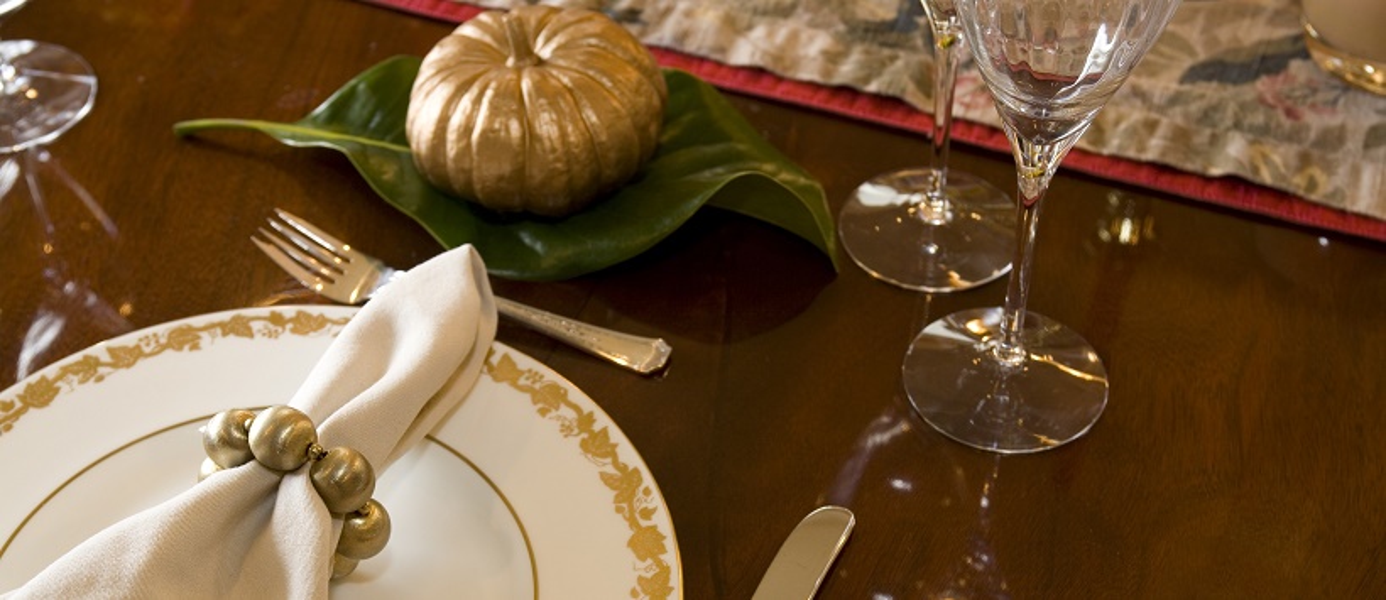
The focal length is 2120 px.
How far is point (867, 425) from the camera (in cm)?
77.3
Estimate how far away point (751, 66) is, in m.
0.977
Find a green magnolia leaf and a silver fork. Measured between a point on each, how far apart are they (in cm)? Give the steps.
Green magnolia leaf: at (590, 234), depth ≈ 85.0 cm
Silver fork: at (372, 276), depth ≈ 82.7 cm
Difference across the image ≈ 8.6 cm
Depth difference = 85.0 − 82.7 = 2.3 cm
Straight-line distance = √(difference across the image² + depth difference²) = √(8.6² + 2.3²) = 8.9 cm
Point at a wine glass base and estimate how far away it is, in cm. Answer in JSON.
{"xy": [1003, 386], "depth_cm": 78.9}
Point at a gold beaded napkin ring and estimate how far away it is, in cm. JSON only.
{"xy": [325, 472], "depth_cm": 66.6}
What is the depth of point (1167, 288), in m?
0.835
